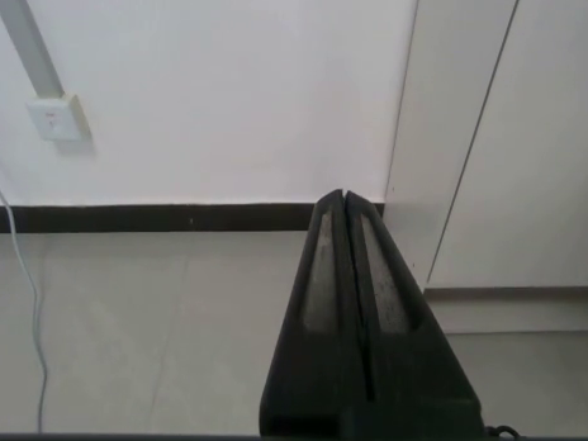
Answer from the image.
What distance is the grey floor @ x=134, y=345 from the camera at? Round it. Spell it out.
Sixty-eight centimetres

Distance of pixel x=257, y=61 from the lens? Round it. Spell it out.
Sixty-two centimetres

Please report the distance between the lens and pixel x=199, y=29. Round it. Spell it out.
Fifty-nine centimetres

Depth to pixel x=66, y=307, please. Round it. Spell it out.
Seventy-two centimetres

Between pixel x=205, y=153 and pixel x=184, y=33, which is nearer the lens?
Pixel x=184, y=33

distance camera pixel x=122, y=200
Round it. Spell it out.
Seventy-eight centimetres

